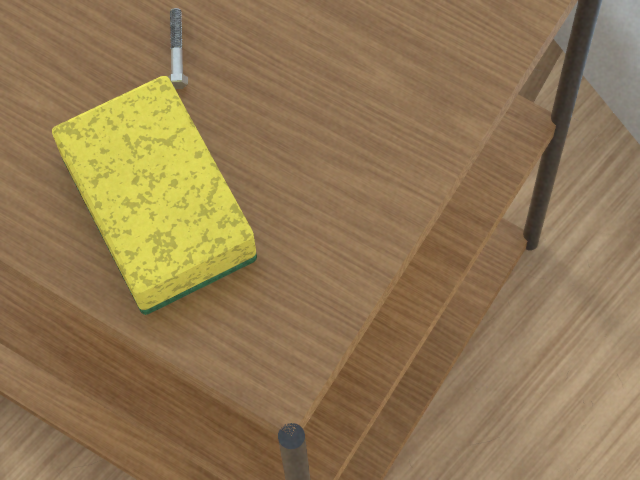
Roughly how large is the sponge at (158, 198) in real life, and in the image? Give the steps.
Real size ≈ 9.9 cm
Endpoints: (109, 101), (204, 286)
Size in the image = √((204 - 109)² + (286 - 101)²) = 208 px
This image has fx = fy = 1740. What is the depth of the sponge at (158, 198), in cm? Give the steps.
Depth = focal length · real size / size in the image = 1740 · 9.9 / 208 = 82.8 cm
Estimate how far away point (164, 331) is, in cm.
82.8
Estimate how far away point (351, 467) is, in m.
1.210
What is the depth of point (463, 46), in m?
0.878
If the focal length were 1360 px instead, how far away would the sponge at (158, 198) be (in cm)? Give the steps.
Depth = focal length · real size / size in the image = 1360 · 9.9 / 208 = 64.7 cm
